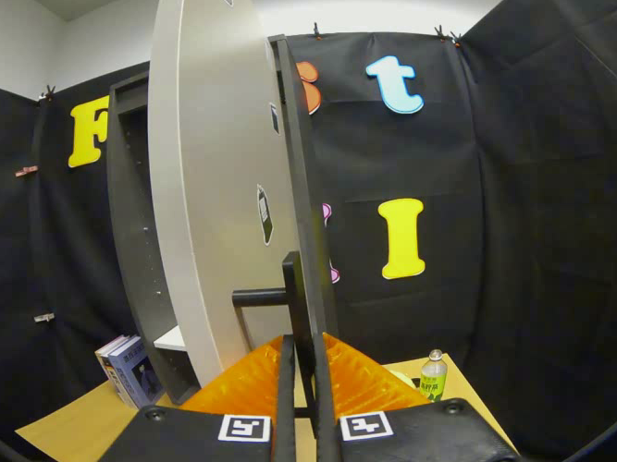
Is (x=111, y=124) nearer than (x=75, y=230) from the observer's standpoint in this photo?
Yes

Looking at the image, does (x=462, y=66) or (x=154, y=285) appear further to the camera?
(x=462, y=66)

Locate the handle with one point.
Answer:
(265, 295)

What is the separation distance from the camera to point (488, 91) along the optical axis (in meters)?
0.791

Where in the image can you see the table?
[80,429]

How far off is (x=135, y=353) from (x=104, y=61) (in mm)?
1325

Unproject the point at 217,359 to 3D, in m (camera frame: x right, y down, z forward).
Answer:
(-0.041, 0.069, 0.123)

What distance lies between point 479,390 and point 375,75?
1.473 m

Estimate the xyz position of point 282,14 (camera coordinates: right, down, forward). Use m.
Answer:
(-0.097, -0.981, 0.904)

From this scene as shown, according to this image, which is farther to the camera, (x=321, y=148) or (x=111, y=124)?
(x=321, y=148)

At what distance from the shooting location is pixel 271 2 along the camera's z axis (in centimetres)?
89.7

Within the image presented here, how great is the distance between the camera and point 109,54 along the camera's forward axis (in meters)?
0.896

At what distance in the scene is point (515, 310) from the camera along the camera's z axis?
0.826 meters

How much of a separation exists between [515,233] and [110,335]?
1.535 m

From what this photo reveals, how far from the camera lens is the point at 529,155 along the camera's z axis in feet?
2.302

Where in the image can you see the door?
[205, 168]

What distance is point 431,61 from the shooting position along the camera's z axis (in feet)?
2.932

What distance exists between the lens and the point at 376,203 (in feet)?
3.122

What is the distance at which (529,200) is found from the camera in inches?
29.10

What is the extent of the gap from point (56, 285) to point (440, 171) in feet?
4.980
